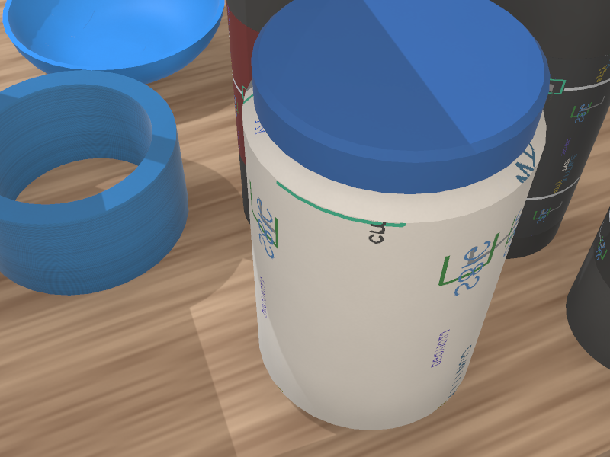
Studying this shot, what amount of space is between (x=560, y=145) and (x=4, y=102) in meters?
0.24

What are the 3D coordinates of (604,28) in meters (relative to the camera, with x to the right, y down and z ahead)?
(0.100, -0.067, 0.248)

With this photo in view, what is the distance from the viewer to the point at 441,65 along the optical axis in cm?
19.9

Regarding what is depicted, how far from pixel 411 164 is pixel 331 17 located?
0.06 metres

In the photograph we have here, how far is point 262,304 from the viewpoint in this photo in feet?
0.86

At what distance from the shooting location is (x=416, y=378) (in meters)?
0.25

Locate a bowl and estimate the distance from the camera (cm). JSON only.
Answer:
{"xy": [112, 34], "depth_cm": 44.5}

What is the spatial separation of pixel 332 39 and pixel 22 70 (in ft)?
0.93

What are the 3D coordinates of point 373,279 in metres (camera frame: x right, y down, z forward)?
(0.019, 0.014, 0.208)

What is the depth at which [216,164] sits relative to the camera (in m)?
0.38

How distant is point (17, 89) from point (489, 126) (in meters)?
0.24

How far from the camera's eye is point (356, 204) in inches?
7.47

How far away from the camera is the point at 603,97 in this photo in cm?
27.7

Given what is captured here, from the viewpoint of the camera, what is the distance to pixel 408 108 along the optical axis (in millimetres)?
187

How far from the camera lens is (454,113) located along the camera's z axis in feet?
0.61

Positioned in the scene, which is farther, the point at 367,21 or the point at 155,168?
the point at 155,168

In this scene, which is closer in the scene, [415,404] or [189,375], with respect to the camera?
[415,404]

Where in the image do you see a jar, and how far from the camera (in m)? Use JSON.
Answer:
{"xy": [385, 194], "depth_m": 0.189}
